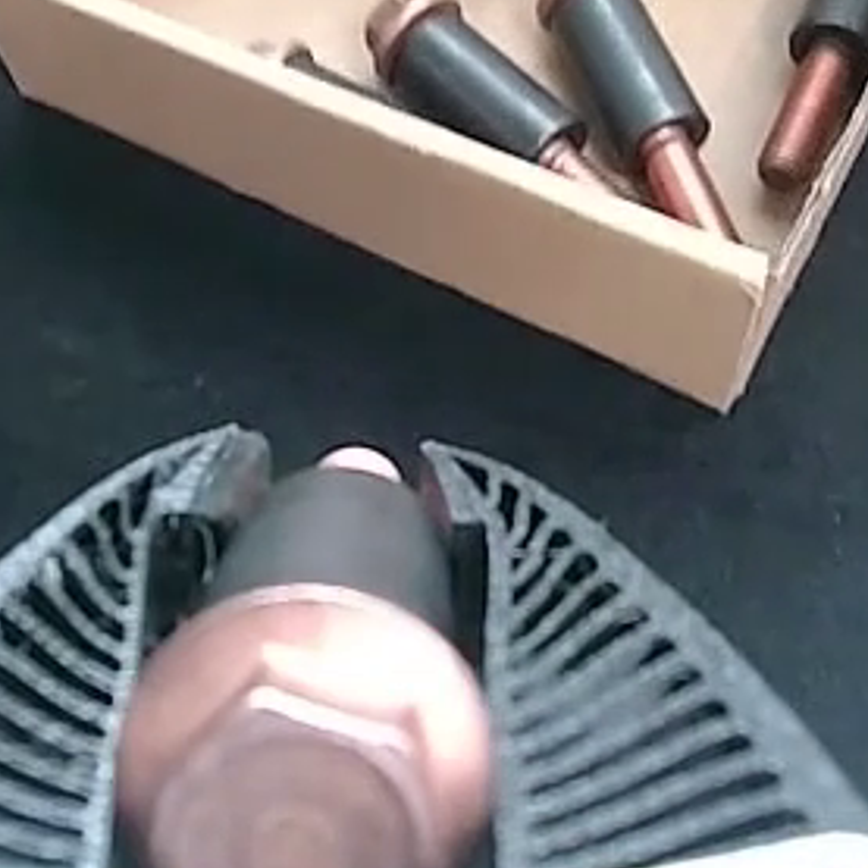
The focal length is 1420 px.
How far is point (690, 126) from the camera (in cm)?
26.3
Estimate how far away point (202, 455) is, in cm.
12.5
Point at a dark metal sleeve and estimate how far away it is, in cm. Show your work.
Pixel: (600, 20)
Endpoints: (590, 87), (665, 47)
Size in pixels = sqrt((665 - 590)**2 + (87 - 47)**2) = 85 px
Real size ~ 1.6 cm
Distance from the camera = focal length * real size / size in pixels = 1420 * 1.6 / 85 = 26.7 cm
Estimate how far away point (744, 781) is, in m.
0.090
